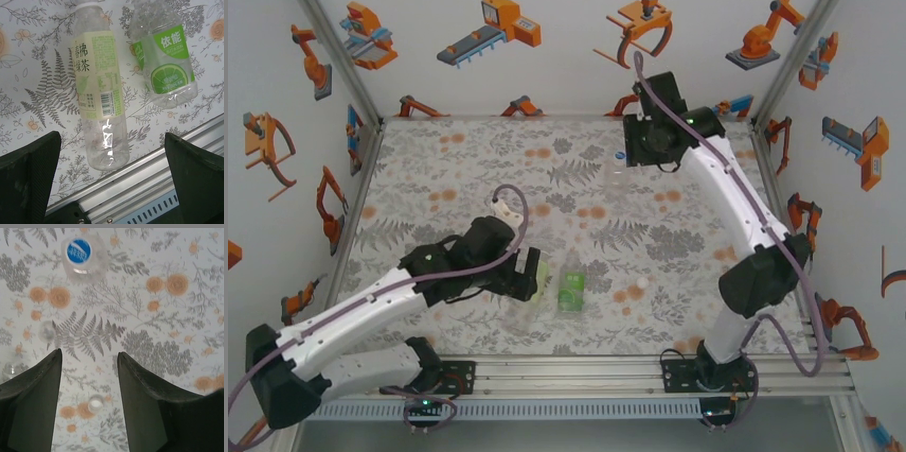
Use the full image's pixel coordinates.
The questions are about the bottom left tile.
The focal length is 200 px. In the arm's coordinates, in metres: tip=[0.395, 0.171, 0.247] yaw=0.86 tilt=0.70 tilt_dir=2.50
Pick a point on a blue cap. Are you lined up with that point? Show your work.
Blue cap: at (78, 251)
Where the gripper would land if lowered vertically: (98, 318)
Error right in the image ≈ -0.016 m
Error up in the image ≈ 0.088 m
Image right, in the arm's axes = (cos(yaw), sin(yaw)) = (cos(0.86), sin(0.86)) = (0.652, 0.758)
Image up, in the arm's axes = (-sin(yaw), cos(yaw)) = (-0.758, 0.652)
Move = error right · image right + error up · image up = -0.016 · (0.652, 0.758) + 0.088 · (-0.758, 0.652) = (-0.077, 0.045) m
Target = tip + move = (0.395, 0.171) + (-0.077, 0.045) = (0.318, 0.216) m
Length of the move = √((-0.077)² + 0.045²) = 0.089 m
Lined up (within 0.02 m)? 0.089 ≥ 0.02, so no
